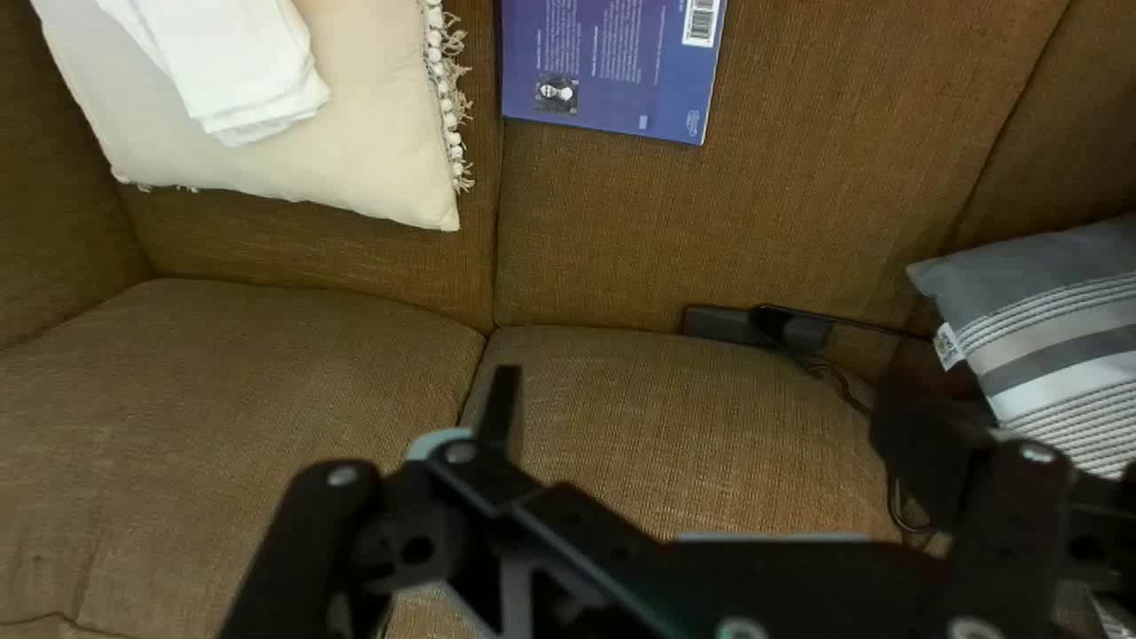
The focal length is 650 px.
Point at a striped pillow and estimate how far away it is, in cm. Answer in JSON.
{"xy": [1056, 332], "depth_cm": 59.0}
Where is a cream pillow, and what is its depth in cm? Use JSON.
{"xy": [382, 133], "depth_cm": 65.9}
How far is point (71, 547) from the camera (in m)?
0.589
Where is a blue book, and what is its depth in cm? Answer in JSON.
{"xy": [612, 71], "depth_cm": 68.8}
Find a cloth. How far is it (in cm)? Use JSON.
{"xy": [240, 74], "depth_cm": 56.7}
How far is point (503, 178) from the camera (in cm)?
79.0
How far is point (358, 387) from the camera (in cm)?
76.4
